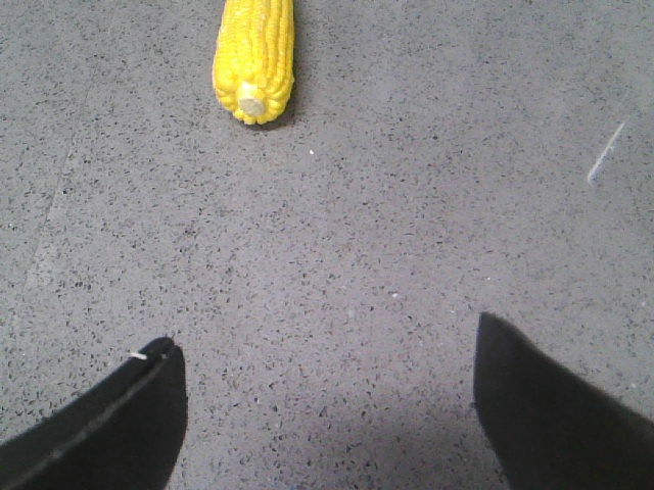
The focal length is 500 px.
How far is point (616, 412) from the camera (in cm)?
7.8
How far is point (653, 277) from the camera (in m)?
0.281
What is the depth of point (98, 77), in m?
0.360
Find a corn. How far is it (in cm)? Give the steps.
Location: (252, 60)
Edge pixels: (214, 62), (292, 62)
Span in pixels = 292 - 214 = 78 px
Physical span ≈ 5.0 cm
Distance = focal length * physical span / span in pixels = 500 * 5.0 / 78 = 32.1 cm
